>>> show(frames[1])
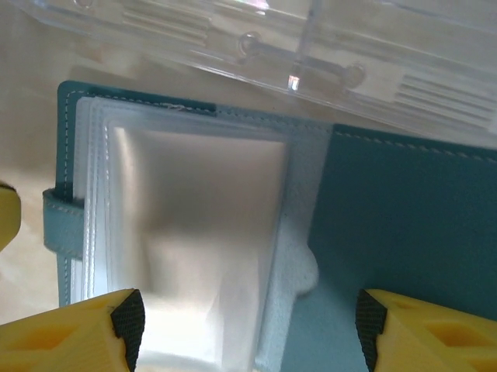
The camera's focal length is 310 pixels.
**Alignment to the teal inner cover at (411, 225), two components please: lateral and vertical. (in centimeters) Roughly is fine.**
5 to the right, then 2 up

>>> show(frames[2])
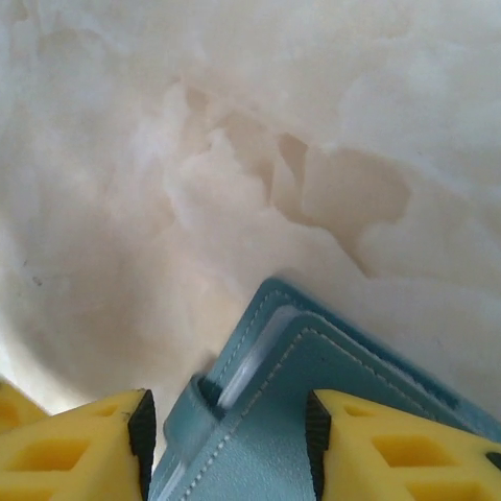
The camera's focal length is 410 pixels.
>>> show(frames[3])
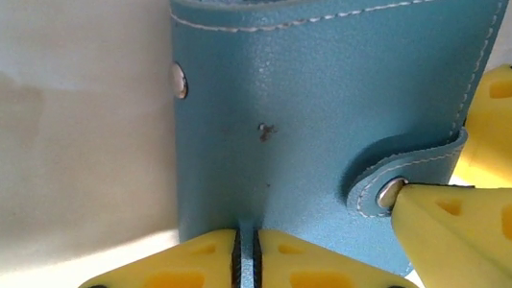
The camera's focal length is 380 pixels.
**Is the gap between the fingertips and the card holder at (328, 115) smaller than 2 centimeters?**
No.

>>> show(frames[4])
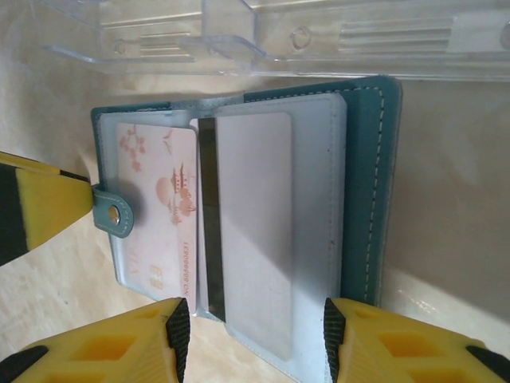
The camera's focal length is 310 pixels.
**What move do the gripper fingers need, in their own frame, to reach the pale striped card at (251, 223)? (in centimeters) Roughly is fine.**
0 to the left, then 1 up, then 3 forward

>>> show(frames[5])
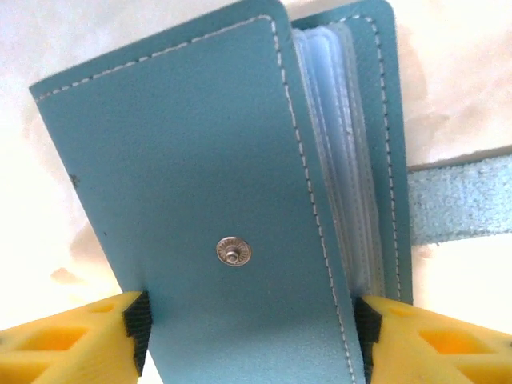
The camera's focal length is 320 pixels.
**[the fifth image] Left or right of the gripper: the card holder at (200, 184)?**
left

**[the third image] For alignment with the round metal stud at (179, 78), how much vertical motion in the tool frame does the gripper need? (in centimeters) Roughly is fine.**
5 up

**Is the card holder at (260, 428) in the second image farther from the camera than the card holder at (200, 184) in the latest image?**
Yes.

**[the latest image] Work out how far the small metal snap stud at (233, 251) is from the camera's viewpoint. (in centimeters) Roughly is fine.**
8

